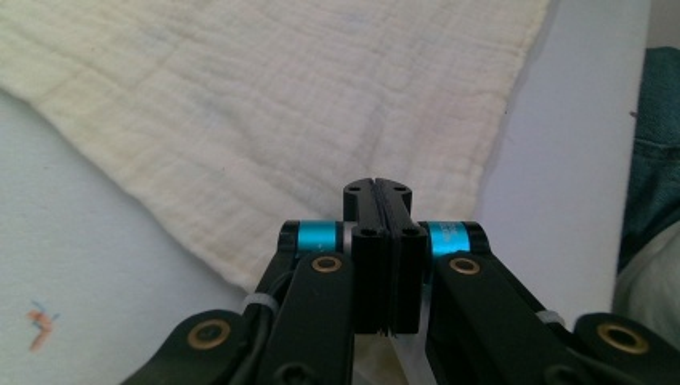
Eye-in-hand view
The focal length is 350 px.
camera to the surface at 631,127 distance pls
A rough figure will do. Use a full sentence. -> From where the picture was taken, the surface at 631,127 is about 147 mm away.
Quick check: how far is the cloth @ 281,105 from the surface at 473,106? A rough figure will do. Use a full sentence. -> The distance separating the cloth @ 281,105 and the surface at 473,106 is roughly 80 mm.
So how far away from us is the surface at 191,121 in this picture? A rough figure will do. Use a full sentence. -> From the lens, the surface at 191,121 is about 134 mm away.
